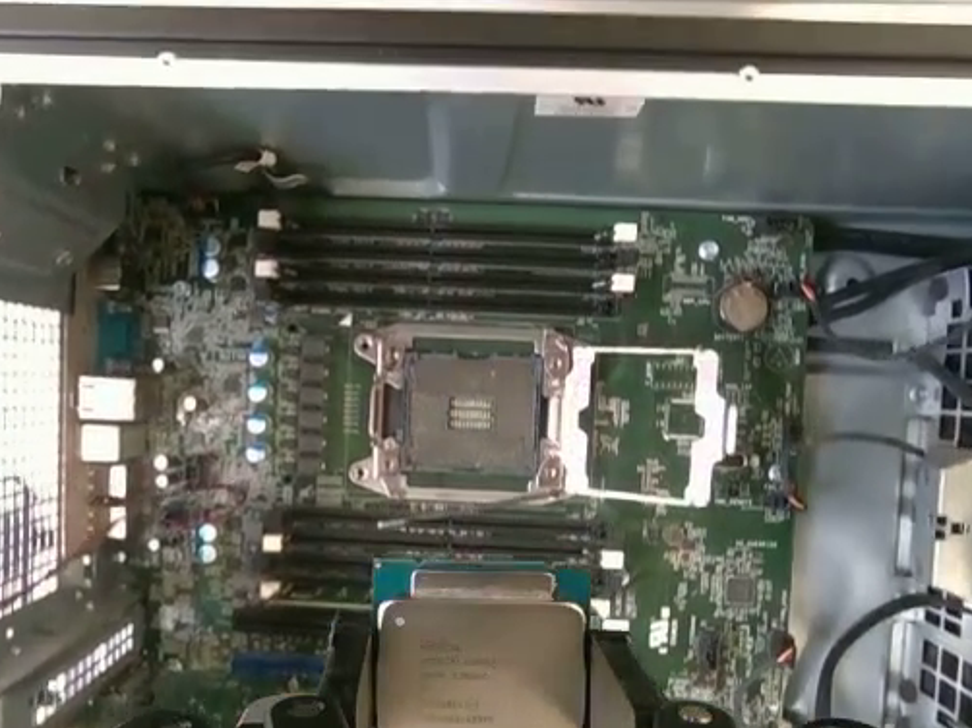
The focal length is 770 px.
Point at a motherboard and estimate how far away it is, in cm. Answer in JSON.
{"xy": [417, 380], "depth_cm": 33.2}
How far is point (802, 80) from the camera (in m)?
0.174
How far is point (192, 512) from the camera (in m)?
0.339
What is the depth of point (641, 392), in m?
0.332
